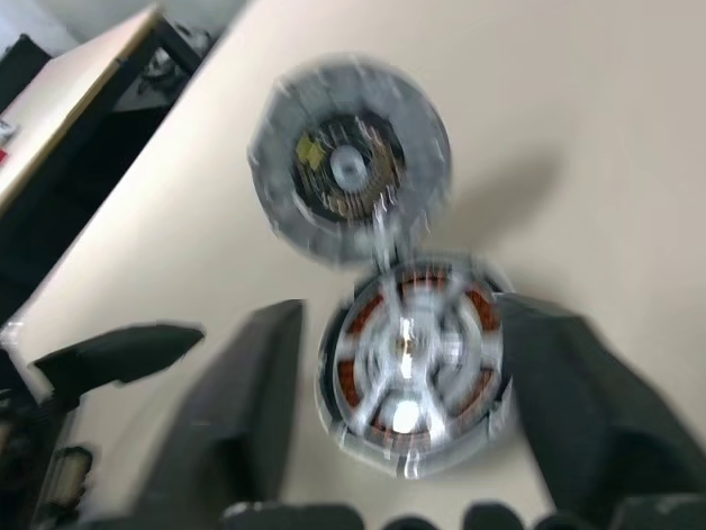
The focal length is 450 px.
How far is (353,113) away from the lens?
182mm

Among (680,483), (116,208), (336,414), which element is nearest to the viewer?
(680,483)

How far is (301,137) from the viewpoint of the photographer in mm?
185

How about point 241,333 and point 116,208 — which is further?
point 116,208

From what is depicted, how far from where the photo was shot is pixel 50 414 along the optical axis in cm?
18.9

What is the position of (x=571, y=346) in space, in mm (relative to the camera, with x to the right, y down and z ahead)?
(39, 14, 79)

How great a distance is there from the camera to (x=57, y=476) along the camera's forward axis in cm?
18.7

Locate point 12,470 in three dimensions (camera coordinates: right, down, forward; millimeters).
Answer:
(-136, 83, 174)

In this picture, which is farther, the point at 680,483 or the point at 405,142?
the point at 405,142

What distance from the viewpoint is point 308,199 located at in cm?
19.3

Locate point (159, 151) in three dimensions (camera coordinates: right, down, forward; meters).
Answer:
(-0.250, -0.146, 0.563)

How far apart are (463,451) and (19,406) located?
0.18 metres

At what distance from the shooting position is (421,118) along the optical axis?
18.0 cm

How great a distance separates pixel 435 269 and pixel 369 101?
0.07m

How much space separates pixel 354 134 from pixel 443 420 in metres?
0.12

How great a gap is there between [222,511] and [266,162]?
0.14 m

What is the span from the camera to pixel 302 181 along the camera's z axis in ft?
0.63

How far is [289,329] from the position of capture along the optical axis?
88 millimetres

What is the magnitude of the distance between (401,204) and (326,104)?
0.171 ft

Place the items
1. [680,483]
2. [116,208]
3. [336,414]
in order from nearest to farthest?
[680,483] < [336,414] < [116,208]

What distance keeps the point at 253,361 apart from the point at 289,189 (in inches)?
4.95

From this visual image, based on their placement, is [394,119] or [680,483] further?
[394,119]

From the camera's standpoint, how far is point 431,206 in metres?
0.19
